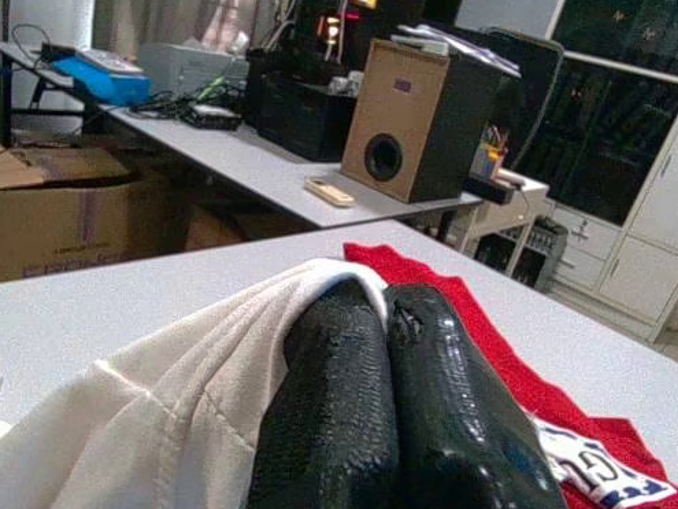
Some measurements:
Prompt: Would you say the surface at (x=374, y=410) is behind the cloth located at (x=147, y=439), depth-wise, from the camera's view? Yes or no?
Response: no

